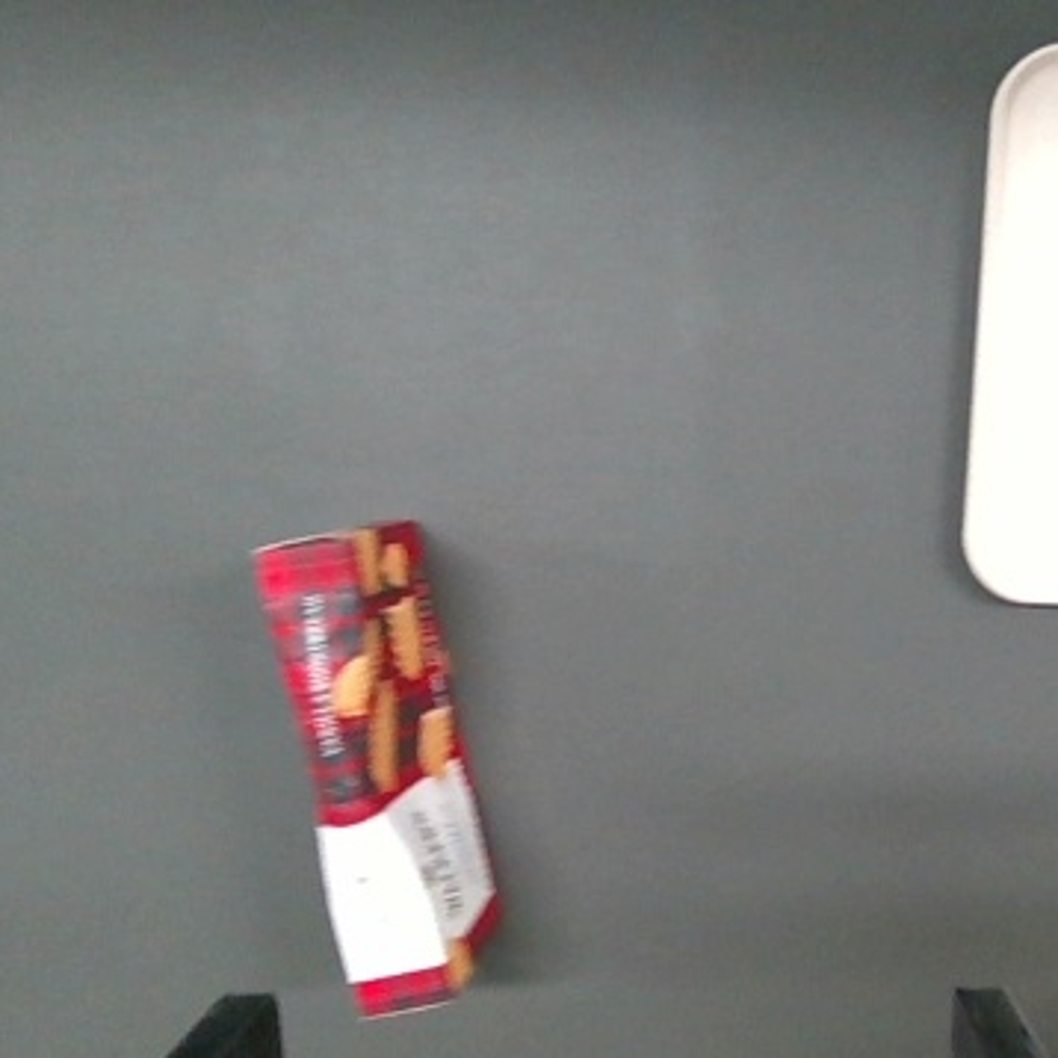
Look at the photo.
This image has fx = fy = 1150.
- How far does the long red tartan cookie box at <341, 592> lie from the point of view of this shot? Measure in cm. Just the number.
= 48.8
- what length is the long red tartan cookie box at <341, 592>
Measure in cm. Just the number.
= 21.4
